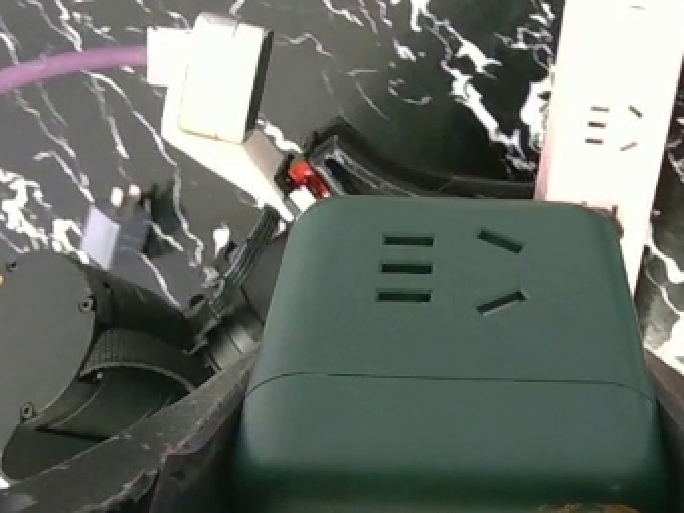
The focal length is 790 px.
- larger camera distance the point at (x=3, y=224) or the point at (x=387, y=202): the point at (x=3, y=224)
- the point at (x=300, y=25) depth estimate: 16 in
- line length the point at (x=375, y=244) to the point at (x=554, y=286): 1 in
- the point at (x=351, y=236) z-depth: 5 in
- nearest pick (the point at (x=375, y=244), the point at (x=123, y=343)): the point at (x=375, y=244)
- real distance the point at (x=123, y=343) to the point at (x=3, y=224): 16 in
